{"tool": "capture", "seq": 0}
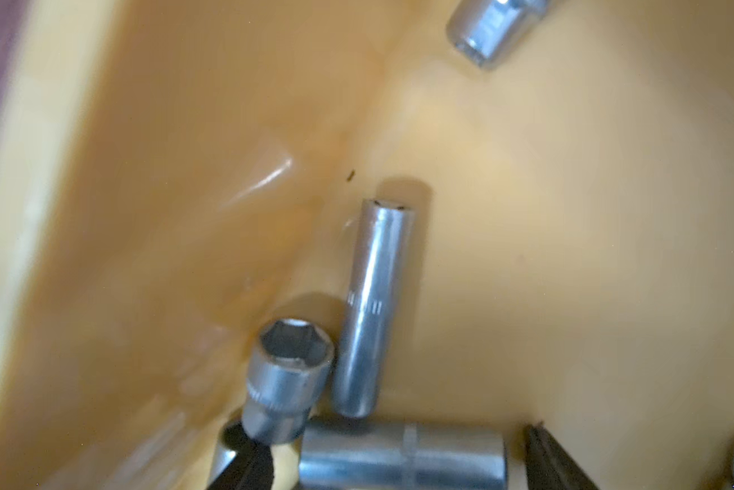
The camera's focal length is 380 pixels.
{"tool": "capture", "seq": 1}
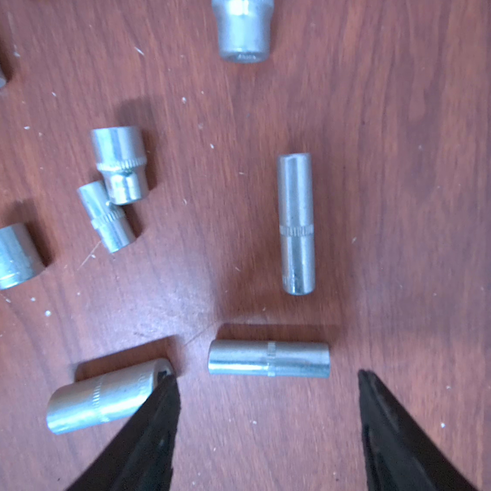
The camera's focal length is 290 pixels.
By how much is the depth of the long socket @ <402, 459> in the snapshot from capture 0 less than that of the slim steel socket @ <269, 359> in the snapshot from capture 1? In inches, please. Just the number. 0.8
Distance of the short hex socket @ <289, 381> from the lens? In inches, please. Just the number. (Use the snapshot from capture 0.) 3.3
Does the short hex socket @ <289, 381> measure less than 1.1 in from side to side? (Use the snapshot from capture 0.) yes
